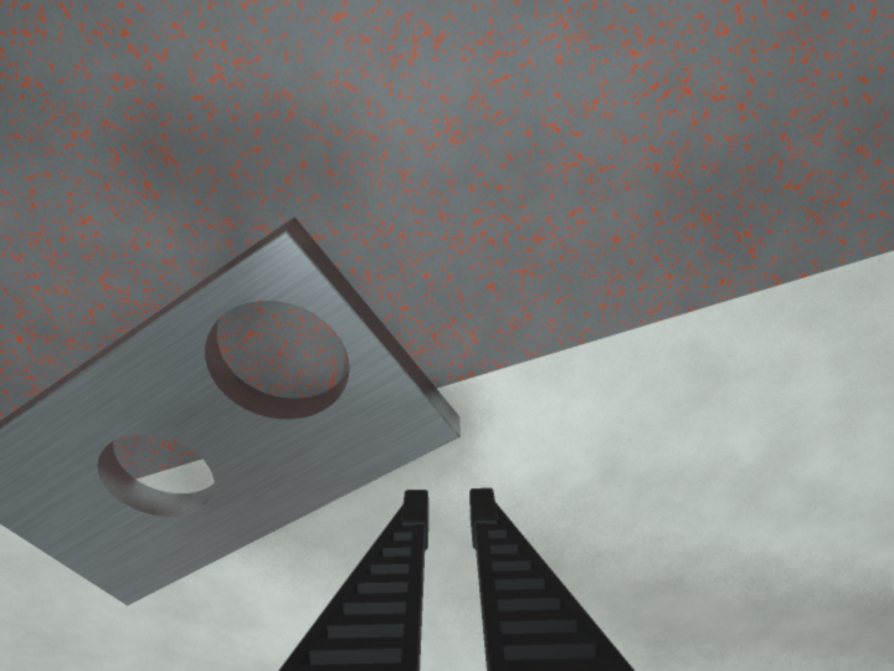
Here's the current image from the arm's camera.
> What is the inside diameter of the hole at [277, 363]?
53 millimetres
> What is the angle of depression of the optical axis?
59°
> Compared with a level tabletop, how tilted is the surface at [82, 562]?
0°
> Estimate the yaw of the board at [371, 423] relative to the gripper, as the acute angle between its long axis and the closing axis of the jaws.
32°
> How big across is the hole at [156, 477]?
47 millimetres
